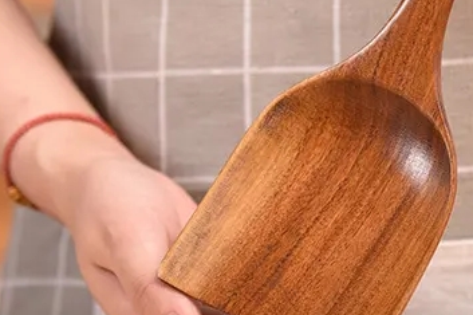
Give the depth of the red string bracelet at [24, 130] relative to the camera. In m, please.

0.869

